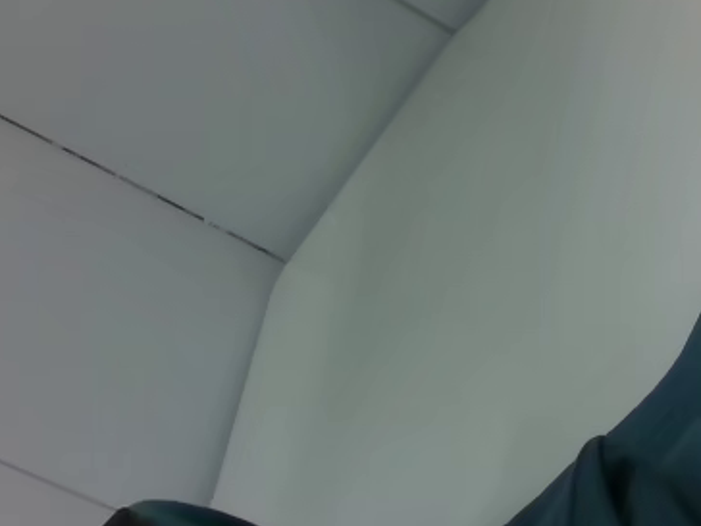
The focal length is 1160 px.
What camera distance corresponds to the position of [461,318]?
28.47 inches

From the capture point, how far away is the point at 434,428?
2.218 ft

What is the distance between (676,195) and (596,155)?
115 millimetres

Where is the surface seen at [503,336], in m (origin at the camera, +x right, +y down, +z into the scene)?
(0.085, 0.041, 0.647)

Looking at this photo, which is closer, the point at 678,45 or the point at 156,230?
the point at 678,45

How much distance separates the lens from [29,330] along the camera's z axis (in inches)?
45.01

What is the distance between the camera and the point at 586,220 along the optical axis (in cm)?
61.9

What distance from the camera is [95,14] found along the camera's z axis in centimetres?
113.6

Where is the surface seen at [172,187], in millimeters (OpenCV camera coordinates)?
(-195, -82, 1279)

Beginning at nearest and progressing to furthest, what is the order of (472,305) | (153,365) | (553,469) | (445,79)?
(553,469), (472,305), (445,79), (153,365)

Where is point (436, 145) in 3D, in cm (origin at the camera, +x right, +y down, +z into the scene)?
(7.2, -9.8, 98.1)

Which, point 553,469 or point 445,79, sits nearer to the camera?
point 553,469

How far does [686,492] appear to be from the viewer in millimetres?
363

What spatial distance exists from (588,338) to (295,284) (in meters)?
0.716

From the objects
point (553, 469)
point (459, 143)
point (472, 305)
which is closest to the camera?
point (553, 469)

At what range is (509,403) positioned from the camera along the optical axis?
59.8 centimetres

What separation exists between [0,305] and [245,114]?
0.309m

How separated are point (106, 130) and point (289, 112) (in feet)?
0.659

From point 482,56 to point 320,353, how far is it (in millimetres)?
284

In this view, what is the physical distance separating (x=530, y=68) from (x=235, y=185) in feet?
1.661

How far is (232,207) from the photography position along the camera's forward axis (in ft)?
4.240

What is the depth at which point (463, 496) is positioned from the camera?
1.954 feet

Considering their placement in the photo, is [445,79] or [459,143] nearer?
[459,143]
